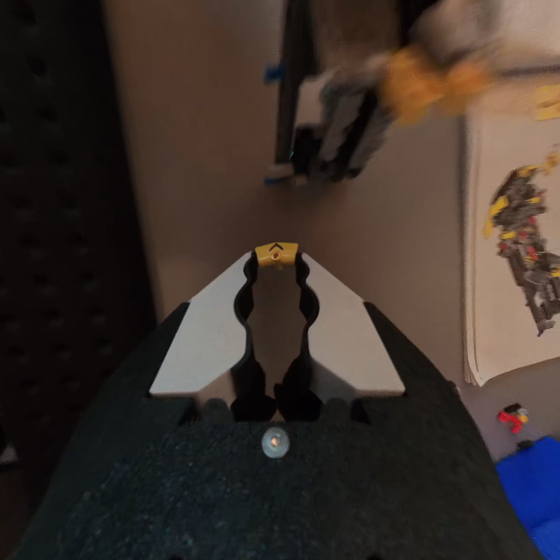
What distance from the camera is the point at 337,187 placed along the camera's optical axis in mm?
177

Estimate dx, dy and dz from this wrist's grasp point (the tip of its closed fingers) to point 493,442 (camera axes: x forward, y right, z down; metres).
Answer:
(0.099, 0.229, 0.188)

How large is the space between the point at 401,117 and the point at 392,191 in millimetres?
124

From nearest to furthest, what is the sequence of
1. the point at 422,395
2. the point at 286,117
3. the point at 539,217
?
1. the point at 422,395
2. the point at 286,117
3. the point at 539,217

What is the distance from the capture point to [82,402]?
15.8 cm

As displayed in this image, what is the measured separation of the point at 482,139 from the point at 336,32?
0.184 m

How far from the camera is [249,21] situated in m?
0.147

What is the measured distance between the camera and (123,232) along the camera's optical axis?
14.8 centimetres

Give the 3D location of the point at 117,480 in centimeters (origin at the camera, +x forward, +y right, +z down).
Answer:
(4.4, -3.1, 3.8)

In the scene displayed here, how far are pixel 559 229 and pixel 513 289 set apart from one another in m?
0.066

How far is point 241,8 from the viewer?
145 millimetres

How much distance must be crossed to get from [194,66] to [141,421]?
0.192 meters

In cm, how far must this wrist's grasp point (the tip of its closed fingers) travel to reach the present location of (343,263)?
6.4

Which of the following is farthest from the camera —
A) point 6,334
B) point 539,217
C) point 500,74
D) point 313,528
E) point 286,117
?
point 539,217

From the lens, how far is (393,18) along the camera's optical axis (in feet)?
0.230

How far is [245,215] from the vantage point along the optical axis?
0.560ft

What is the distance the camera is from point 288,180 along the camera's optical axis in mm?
167

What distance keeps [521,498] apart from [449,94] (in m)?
0.351

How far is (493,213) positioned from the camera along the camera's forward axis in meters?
0.199

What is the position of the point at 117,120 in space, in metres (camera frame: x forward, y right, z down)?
(0.141, -0.098, -0.096)

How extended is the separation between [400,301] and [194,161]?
0.195 metres

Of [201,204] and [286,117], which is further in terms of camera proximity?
[201,204]

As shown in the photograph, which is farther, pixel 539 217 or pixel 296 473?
pixel 539 217

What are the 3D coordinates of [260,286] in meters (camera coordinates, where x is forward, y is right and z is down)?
(0.183, -0.015, 0.005)

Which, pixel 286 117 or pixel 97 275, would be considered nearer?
pixel 286 117

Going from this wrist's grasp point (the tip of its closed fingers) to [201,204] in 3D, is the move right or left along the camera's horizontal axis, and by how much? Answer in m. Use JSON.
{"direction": "left", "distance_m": 0.054}

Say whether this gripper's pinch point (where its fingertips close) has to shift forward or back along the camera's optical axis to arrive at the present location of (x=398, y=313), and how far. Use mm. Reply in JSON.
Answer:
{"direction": "forward", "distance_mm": 54}
